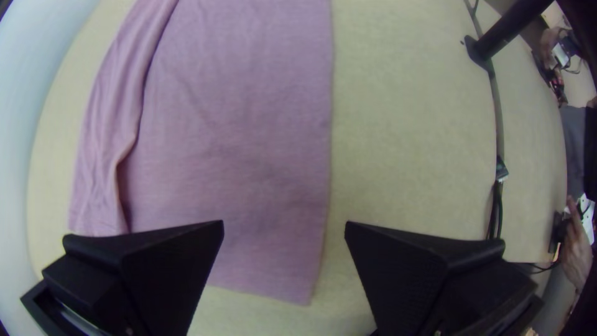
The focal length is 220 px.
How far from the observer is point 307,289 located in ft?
0.49

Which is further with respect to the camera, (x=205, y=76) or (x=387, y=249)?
(x=205, y=76)

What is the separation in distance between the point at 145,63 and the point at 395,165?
0.27m

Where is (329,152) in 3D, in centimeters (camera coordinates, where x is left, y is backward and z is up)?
(-3.4, -15.8, 1.5)

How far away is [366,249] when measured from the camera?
3.31 inches

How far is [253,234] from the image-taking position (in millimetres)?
156

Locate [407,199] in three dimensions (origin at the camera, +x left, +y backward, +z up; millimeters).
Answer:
(-99, -150, -22)

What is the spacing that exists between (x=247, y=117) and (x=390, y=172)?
0.12 meters

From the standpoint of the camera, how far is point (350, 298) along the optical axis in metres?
0.14

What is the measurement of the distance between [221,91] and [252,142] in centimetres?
5.6

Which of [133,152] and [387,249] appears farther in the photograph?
[133,152]

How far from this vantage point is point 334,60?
0.546 ft

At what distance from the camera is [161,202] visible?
0.539ft

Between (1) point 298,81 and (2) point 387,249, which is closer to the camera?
(2) point 387,249

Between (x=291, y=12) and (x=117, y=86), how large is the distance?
0.710 ft

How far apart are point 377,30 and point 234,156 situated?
0.613 ft

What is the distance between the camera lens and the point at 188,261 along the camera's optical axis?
72 millimetres

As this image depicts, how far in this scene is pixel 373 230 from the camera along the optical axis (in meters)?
0.08

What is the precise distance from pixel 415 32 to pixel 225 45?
0.668ft

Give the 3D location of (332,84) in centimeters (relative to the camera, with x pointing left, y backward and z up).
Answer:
(-4.0, -16.4, 7.3)

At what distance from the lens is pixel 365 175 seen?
155mm
